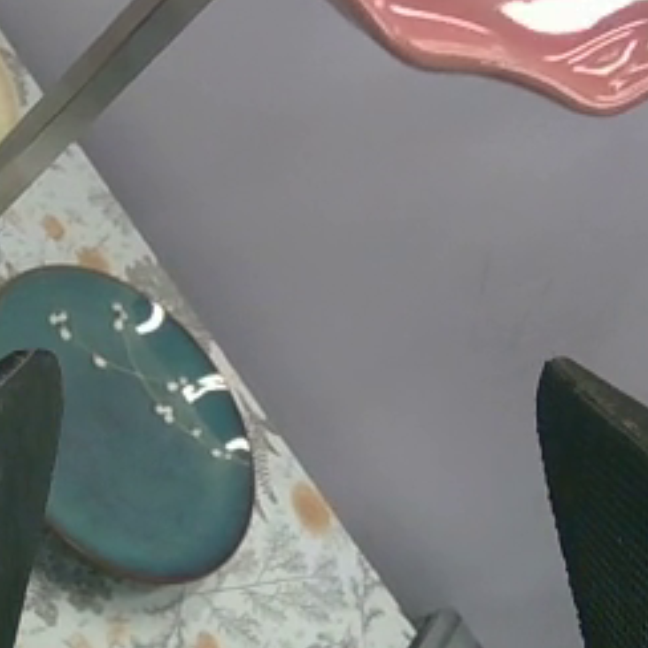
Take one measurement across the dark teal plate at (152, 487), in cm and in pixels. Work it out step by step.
Physical size ~ 21.2 cm
Edge pixels: (50, 270), (199, 578)
Apparent size = sqrt((199 - 50)**2 + (578 - 270)**2) = 342 px
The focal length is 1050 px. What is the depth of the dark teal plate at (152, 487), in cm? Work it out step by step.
Distance = focal length * physical size / apparent size = 1050 * 21.2 / 342 = 65.1 cm
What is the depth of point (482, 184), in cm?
73.6
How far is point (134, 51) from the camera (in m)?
0.348
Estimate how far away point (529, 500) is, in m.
0.771
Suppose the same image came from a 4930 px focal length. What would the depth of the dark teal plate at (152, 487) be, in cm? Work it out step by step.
Distance = focal length * physical size / apparent size = 4930 * 21.2 / 342 = 305.6 cm
